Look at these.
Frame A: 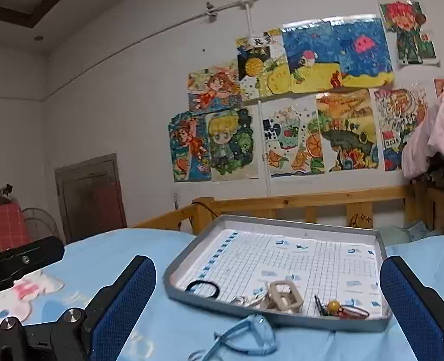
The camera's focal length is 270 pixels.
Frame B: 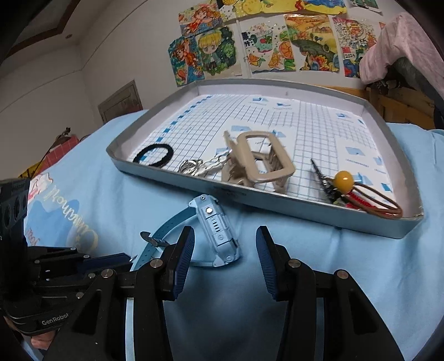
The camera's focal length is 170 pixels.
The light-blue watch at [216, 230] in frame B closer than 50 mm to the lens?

no

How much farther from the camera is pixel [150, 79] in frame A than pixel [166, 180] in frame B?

1382 mm

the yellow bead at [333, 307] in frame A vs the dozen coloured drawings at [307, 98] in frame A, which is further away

the dozen coloured drawings

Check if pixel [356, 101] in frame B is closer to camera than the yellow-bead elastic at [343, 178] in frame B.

no

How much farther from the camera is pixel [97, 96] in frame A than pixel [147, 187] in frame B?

1589 mm

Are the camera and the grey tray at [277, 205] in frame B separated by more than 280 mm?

no

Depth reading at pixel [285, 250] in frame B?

90 mm

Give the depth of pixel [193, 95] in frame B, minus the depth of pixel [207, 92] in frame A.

-1055 mm

